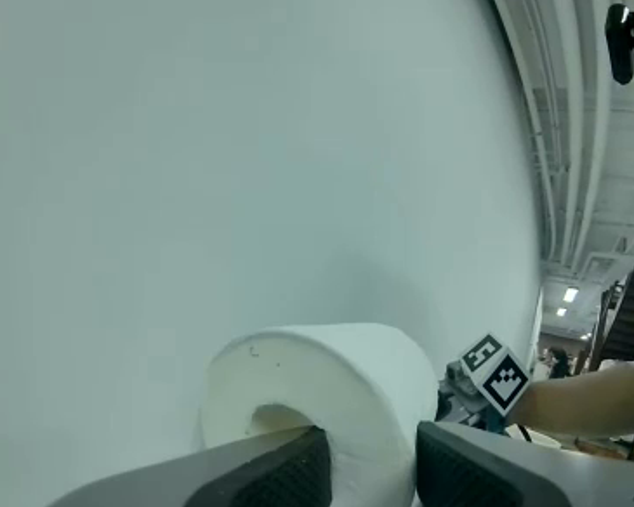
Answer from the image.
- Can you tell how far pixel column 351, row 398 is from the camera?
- 3.6 inches
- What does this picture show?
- It shows a white paper roll between the dark-tipped jaws of a gripper, with a pale wall behind it and a person's arm and black-and-white square markers off to the right.
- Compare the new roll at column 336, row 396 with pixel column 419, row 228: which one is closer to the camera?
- the new roll at column 336, row 396
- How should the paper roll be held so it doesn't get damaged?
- Grip it gently, without crushing it.
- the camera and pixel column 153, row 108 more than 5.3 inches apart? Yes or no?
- yes
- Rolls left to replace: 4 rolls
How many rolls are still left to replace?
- There are 4 rolls left to replace.
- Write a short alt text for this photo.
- A gripper's jaws close around a white paper roll beside a plain pale wall.
